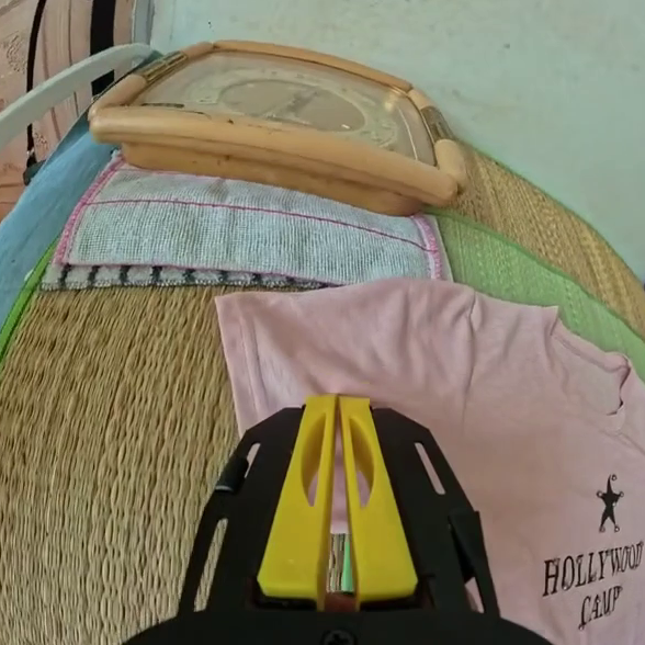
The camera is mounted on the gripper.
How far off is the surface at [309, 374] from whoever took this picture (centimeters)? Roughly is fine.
approximately 22 cm

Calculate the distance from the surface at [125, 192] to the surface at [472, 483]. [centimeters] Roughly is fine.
approximately 42 cm

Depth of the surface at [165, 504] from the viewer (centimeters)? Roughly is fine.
approximately 16 cm

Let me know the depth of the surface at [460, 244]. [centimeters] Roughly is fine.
approximately 38 cm

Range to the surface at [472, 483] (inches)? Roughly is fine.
approximately 9 in

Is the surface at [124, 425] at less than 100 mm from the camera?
no

